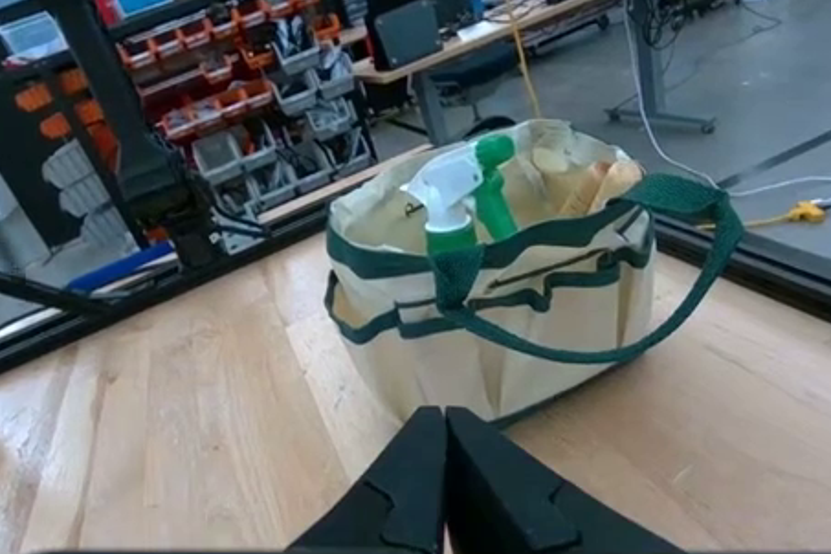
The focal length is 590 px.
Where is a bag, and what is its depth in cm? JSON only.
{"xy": [485, 325], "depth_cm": 27.6}
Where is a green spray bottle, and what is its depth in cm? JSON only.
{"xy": [457, 184], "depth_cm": 32.5}
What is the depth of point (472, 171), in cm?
31.2
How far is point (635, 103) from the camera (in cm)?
330.1
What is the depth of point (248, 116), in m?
2.233
